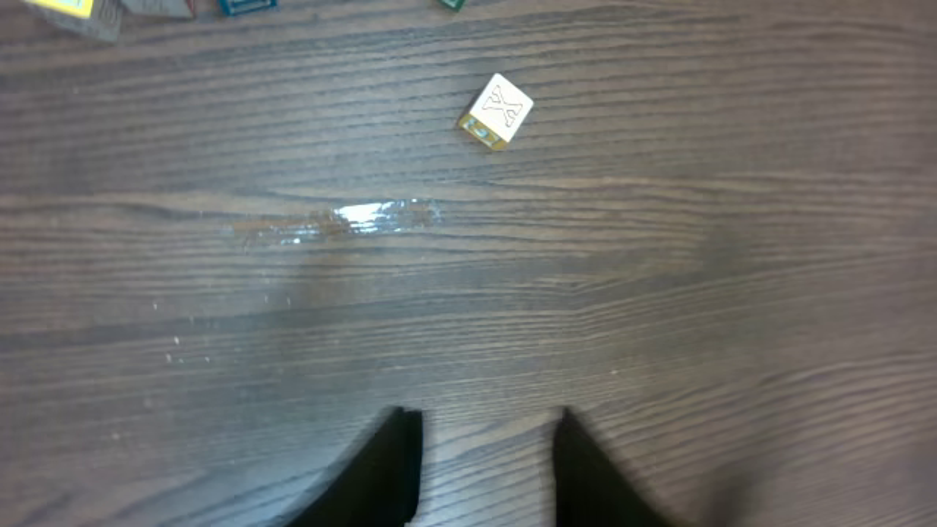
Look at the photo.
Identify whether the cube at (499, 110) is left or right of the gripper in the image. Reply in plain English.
From the hand's current position, the cube at (499, 110) is to the right.
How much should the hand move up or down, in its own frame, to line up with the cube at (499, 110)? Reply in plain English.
To bring the jaws onto the cube at (499, 110) vertically in the wrist view, the gripper should travel 30 millimetres up.
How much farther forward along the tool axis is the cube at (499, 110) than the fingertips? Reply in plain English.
The remaining forward travel before the fingers are even with the cube at (499, 110) is 225 millimetres.
